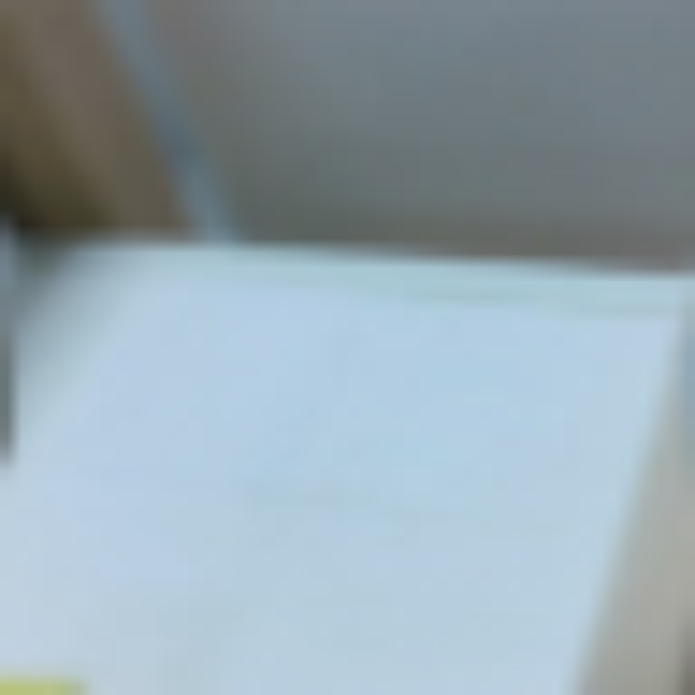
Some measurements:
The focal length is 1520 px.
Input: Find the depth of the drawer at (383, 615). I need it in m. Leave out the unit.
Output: 0.327
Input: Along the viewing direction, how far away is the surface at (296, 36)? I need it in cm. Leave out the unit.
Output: 50.3
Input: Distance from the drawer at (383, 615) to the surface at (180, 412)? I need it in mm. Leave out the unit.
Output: 90
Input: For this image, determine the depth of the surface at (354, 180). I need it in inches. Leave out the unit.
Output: 21.1
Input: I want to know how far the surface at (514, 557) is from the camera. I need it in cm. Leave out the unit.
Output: 33.0
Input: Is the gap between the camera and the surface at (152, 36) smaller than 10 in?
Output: no
